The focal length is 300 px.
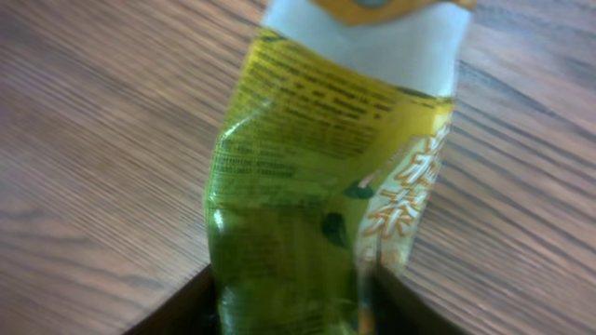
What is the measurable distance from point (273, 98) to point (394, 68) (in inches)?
1.58

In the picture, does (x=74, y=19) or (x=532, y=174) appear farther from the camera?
(x=74, y=19)

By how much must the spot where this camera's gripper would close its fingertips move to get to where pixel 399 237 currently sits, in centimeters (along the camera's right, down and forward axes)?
(3.8, -0.8, 1.6)

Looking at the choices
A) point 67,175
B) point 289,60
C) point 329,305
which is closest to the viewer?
point 329,305

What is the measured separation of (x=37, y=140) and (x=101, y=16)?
7.4cm

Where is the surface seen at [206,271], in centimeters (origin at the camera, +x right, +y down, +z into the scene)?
(-2.5, 2.9, 8.3)

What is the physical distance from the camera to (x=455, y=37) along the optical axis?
0.095 meters

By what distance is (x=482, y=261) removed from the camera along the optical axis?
4.40 inches

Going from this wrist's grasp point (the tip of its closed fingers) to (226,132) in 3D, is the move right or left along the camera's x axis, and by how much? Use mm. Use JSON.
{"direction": "left", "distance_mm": 26}

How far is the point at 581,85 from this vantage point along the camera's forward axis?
3.59 inches

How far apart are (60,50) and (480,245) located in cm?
19.3

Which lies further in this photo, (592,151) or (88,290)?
(88,290)

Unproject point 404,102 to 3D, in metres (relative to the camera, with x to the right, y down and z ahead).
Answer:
(0.035, -0.020, 0.096)

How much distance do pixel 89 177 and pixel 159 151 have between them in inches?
1.78

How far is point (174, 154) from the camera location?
132 mm

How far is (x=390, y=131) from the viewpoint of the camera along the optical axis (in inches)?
3.85

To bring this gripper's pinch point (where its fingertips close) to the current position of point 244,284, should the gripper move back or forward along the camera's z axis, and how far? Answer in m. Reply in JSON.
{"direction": "back", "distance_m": 0.017}

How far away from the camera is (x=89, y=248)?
0.161 metres

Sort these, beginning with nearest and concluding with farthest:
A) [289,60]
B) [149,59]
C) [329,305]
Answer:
[329,305] → [289,60] → [149,59]

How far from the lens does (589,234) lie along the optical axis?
101 mm

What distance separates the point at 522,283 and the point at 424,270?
0.034 meters

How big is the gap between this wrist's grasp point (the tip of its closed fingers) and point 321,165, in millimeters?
37

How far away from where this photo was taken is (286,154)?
10.0 cm

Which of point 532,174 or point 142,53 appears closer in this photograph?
point 532,174

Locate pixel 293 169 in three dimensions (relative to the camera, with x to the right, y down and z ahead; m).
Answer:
(0.000, 0.001, 0.098)

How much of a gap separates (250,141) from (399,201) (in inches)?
2.19

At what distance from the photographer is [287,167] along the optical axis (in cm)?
9.9
